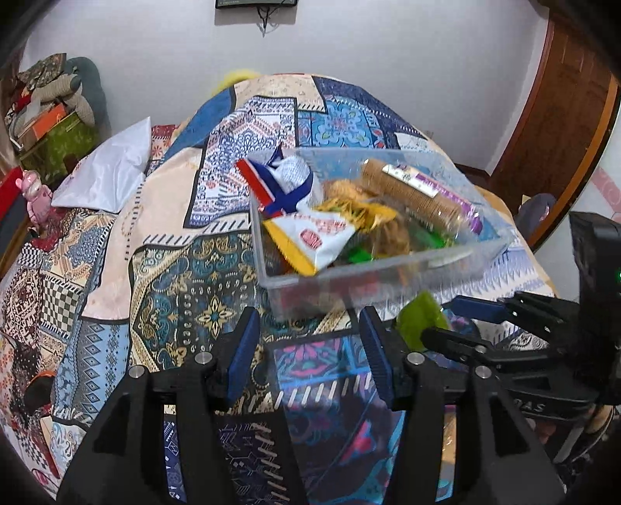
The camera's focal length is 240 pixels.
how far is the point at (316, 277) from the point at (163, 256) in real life 18.1 centimeters
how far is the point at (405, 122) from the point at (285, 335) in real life 62.7 centimeters
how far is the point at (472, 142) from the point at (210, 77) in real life 196.4 centimeters
